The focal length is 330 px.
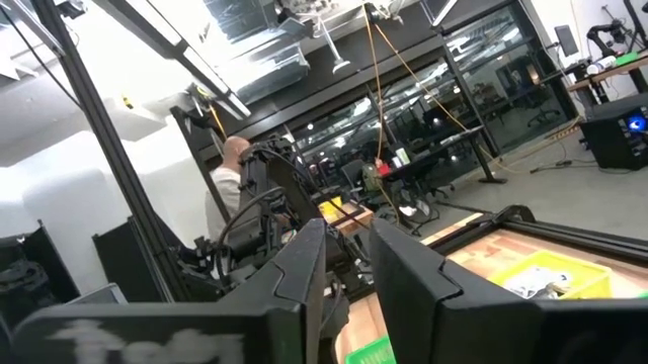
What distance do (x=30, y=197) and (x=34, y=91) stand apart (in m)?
1.15

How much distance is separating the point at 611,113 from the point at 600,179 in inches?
24.90

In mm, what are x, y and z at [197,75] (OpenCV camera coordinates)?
(-1051, -888, 2775)

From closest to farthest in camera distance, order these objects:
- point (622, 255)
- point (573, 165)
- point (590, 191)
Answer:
point (622, 255) < point (590, 191) < point (573, 165)

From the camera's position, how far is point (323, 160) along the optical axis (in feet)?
14.97

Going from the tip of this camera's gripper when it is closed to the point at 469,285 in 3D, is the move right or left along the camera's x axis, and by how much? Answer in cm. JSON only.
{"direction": "right", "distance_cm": 1.8}

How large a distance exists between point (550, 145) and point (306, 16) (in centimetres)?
383.6

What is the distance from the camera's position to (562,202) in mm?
2790

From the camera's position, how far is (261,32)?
132.16 inches

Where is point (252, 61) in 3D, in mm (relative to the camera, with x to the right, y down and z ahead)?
(-793, -1357, 3742)

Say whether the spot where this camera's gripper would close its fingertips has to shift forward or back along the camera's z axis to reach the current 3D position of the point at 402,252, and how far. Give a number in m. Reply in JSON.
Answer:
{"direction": "back", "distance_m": 0.028}

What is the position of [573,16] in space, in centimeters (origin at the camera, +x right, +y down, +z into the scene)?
(276.9, -180.6, 359.4)

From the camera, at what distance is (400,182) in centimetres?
449.7

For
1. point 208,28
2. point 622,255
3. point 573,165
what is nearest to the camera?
point 622,255

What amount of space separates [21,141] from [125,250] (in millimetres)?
1524

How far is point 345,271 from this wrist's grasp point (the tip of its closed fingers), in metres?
0.69

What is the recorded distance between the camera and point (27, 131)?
3.33m

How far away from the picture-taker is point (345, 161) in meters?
4.56

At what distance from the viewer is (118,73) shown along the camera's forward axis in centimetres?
285.8

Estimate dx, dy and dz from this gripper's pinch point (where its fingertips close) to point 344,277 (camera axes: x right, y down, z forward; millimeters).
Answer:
(42, 209, 663)

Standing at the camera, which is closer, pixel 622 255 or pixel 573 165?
pixel 622 255

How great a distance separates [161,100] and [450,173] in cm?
376.9

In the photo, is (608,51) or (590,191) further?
(608,51)

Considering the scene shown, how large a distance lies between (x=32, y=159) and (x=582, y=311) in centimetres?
453.8

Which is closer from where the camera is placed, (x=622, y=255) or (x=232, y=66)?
(x=622, y=255)

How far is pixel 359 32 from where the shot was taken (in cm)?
448.0

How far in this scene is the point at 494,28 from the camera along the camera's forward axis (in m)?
4.50
